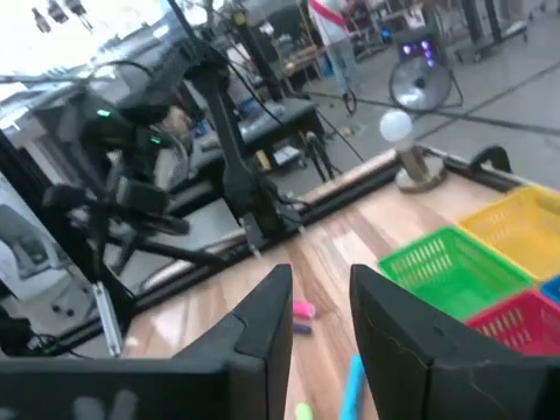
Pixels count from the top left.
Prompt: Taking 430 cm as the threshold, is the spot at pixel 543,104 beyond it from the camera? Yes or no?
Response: no

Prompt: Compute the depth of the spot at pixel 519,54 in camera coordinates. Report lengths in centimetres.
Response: approximately 383.6 cm

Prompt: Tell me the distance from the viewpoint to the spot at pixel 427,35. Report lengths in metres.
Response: approximately 4.358 m

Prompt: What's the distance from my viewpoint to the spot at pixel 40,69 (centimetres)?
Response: approximately 385.6 cm

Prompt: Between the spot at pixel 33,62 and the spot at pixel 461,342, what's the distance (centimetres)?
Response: approximately 476.0 cm

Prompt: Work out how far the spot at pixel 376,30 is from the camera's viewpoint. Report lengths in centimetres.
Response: approximately 440.4 cm

